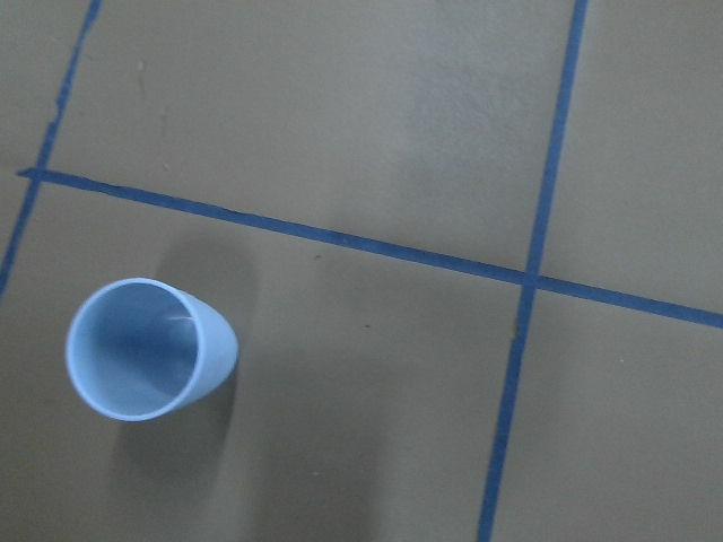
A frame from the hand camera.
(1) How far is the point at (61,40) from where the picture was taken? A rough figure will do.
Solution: About 18 inches
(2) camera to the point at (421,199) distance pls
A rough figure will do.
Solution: About 16 inches
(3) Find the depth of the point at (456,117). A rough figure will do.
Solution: About 16 inches
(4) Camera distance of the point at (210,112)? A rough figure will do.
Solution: About 17 inches
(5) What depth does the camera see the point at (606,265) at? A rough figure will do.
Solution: About 15 inches
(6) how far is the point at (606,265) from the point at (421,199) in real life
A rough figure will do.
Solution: About 6 inches
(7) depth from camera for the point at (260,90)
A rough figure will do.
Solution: About 17 inches
